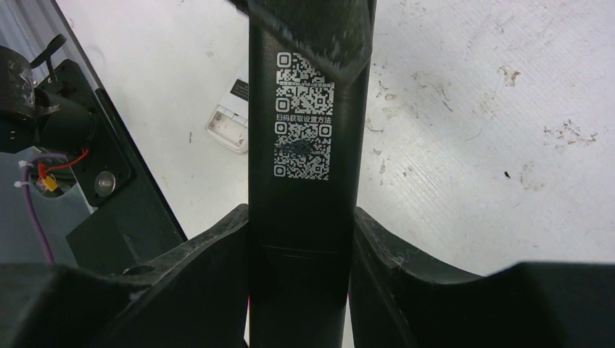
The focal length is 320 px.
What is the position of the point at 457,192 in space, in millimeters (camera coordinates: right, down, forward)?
(135, 17, 279)

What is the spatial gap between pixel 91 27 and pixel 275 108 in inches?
18.26

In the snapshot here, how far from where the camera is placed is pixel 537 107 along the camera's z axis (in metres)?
0.27

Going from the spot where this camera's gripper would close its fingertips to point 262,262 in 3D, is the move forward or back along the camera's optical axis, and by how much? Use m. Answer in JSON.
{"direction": "back", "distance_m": 0.034}

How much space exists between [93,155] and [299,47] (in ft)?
1.29

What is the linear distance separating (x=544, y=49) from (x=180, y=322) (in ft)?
1.14

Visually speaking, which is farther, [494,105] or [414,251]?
[494,105]

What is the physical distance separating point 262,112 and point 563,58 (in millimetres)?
303

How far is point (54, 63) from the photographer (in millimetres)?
429

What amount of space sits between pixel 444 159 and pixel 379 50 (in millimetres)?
126

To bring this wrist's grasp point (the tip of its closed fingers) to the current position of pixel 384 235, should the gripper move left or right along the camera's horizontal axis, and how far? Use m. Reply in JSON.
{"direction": "right", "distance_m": 0.028}

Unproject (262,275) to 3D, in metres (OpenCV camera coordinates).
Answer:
(-0.016, 0.038, 0.117)

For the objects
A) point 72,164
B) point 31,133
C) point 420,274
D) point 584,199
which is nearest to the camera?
point 420,274

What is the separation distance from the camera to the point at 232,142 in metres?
0.34

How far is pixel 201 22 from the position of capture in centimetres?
37.6

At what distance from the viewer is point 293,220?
0.362 ft

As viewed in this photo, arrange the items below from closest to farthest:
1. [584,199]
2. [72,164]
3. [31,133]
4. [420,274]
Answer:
1. [420,274]
2. [584,199]
3. [31,133]
4. [72,164]

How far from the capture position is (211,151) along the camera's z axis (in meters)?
0.35

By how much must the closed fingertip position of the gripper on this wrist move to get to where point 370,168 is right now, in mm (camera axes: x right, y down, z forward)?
(65, -23, 153)

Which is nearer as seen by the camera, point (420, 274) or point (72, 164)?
point (420, 274)

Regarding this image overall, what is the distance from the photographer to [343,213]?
4.33 inches

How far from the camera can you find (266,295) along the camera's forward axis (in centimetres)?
11.9

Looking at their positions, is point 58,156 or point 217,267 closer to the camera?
point 217,267

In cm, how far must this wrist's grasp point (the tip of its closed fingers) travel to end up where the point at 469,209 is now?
19.4

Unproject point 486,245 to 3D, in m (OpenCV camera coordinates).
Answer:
(0.156, 0.062, 0.268)

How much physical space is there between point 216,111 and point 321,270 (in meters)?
0.26

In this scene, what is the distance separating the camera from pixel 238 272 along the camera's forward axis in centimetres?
10.7
